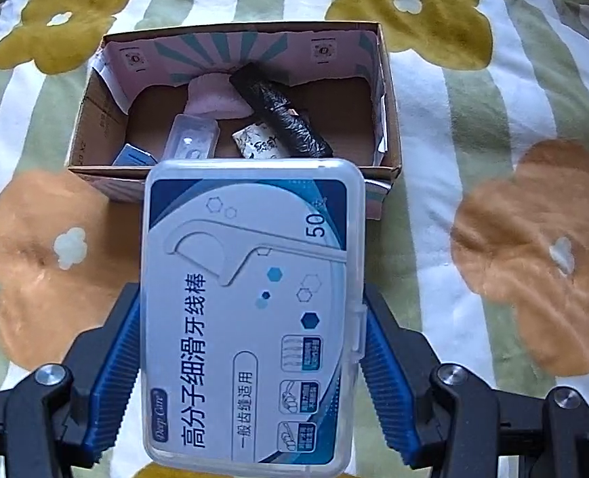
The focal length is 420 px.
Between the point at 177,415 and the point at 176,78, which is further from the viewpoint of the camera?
the point at 176,78

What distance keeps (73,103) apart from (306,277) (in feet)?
1.659

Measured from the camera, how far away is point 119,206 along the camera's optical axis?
43.1cm

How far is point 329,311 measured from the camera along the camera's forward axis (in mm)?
97

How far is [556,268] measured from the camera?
391mm

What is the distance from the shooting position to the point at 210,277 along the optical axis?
0.317 ft

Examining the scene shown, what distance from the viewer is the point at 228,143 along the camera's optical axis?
44.5 centimetres

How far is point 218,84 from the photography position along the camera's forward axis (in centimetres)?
43.5

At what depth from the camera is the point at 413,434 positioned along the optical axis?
0.071 metres

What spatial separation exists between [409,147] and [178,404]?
1.338ft

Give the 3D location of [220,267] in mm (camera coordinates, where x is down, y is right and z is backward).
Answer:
(7, -17, -97)

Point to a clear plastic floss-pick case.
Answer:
(251, 321)

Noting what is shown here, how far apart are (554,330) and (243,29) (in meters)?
0.446

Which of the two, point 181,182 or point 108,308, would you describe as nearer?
point 181,182

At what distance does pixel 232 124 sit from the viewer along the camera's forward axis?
452 millimetres

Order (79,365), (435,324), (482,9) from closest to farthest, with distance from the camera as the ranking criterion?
(79,365), (435,324), (482,9)

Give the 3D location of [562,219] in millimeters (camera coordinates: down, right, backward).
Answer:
(-12, 309, -408)

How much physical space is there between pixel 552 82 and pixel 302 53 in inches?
12.76
